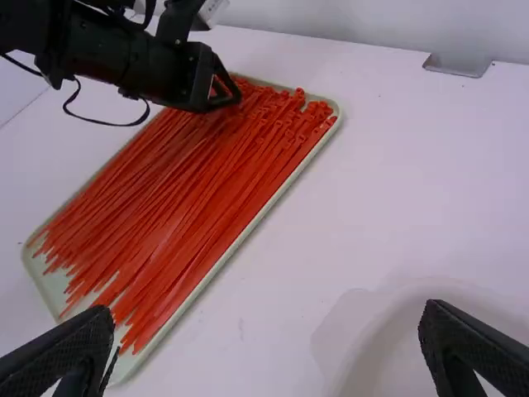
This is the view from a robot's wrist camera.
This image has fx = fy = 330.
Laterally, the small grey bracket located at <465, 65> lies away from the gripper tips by 225 mm to the right.
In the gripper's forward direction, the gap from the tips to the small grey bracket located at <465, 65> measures 326 mm.
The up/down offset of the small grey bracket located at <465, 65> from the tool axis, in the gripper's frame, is 53 mm up.
